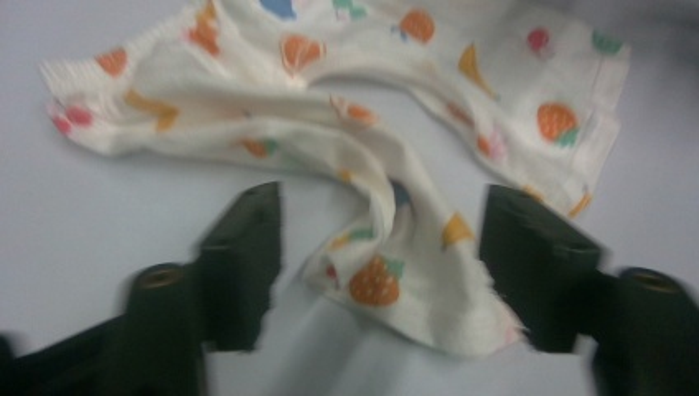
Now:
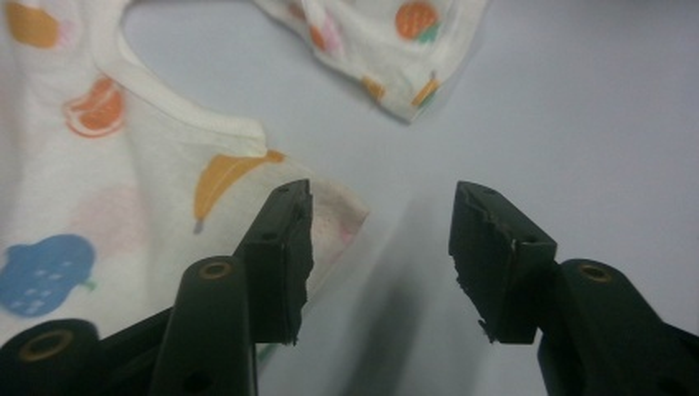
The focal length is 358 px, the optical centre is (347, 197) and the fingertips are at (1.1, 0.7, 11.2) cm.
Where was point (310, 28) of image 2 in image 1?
[478, 137]
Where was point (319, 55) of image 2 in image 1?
[481, 158]
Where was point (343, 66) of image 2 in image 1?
[506, 172]
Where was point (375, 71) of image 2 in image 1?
[535, 181]
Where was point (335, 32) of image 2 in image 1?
[501, 143]
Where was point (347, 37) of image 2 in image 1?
[510, 148]
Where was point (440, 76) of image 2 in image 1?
[590, 189]
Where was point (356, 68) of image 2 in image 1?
[519, 176]
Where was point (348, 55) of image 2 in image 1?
[512, 164]
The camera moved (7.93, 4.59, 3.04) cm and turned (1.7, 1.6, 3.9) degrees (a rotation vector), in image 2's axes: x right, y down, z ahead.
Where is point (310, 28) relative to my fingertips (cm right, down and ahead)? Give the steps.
Match in image 1: (478, 137)
Lens distortion: small
Without the rotation = (478, 137) rotated by (-1.7, -1.6, -3.9) degrees = (462, 140)
Disparity in x = 462 − 310 = 152 px
Pixels from centre = 462 − 347 = 115 px
Depth = (focal length × move right − pixels from centre × move ahead) / disparity = (358 × 7.93 − 115 × 3.04) / 152 = (2838.94 − 349.6) / 152 = 2489.34 / 152 = 16.4 cm
Right of the camera = (x − centre x) × depth / focal length = (310 − 347) × 16.4 / 358 = -1.7 cm
Down from the camera = (y − centre y) × depth / focal length = (28 − 197) × 16.4 / 358 = -7.7 cm
Offset = (right, down, depth) − fingertips = (-1.7, -7.7, 16.4) − (1.1, 0.7, 11.2) = (-2.8, -8.4, 5.2) cm
Would the fingertips close on that exact spot? no
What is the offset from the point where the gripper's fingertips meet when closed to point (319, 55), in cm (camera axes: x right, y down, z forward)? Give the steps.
Match in image 1: (481, 158)
Lens distortion: small
Without the rotation = (481, 158) rotated by (-1.7, -1.6, -3.9) degrees = (467, 160)
Disparity in x = 467 − 319 = 148 px
Pixels from centre = 467 − 347 = 120 px
Depth = (focal length × move right − pixels from centre × move ahead) / disparity = (358 × 7.93 − 120 × 3.04) / 148 = (2838.94 − 364.8) / 148 = 2474.14 / 148 = 16.7 cm
Right of the camera = (x − centre x) × depth / focal length = (319 − 347) × 16.7 / 358 = -1.3 cm
Down from the camera = (y − centre y) × depth / focal length = (55 − 197) × 16.7 / 358 = -6.6 cm
Offset = (right, down, depth) − fingertips = (-1.3, -6.6, 16.7) − (1.1, 0.7, 11.2) = (-2.4, -7.3, 5.5) cm
Would the fingertips close on that exact spot? no
